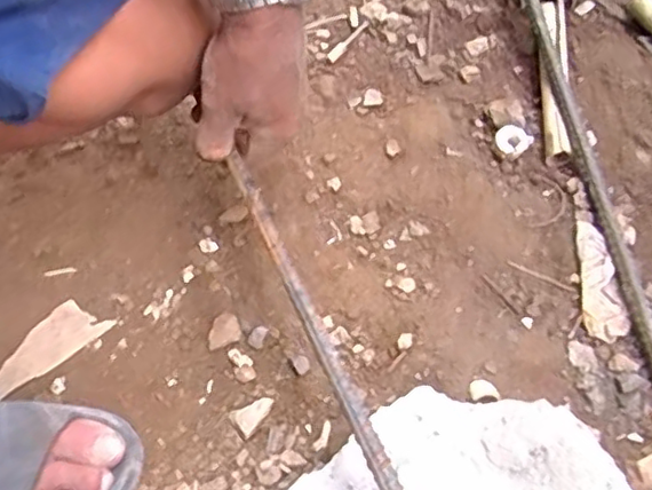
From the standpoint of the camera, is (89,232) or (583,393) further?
(89,232)

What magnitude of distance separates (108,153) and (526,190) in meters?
0.363

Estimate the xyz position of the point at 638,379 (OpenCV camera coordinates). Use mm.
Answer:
(218, 93, 470)

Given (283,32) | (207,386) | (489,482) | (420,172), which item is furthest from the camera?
(420,172)

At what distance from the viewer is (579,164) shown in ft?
1.845

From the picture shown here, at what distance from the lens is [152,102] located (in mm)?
545

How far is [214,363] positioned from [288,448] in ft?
0.296

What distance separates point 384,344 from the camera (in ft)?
1.664

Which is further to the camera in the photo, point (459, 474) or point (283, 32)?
point (283, 32)

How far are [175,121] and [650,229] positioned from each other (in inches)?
16.48

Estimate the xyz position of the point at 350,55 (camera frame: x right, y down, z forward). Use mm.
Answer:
(24, -177, 683)

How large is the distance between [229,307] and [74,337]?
4.60 inches

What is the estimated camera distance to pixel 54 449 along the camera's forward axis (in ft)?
1.532

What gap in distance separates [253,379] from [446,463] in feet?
0.622

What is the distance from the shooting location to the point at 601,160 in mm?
564

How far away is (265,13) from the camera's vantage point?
44.9 centimetres

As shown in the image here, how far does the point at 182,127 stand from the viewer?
0.656m

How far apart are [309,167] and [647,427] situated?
1.099 feet

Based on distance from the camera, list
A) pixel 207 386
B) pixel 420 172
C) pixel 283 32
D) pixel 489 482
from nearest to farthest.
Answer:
pixel 489 482, pixel 283 32, pixel 207 386, pixel 420 172

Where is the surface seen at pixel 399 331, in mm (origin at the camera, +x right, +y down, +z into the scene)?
(54, 63, 509)

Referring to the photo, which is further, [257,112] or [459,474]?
[257,112]

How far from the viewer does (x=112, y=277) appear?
1.896ft

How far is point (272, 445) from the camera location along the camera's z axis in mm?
477
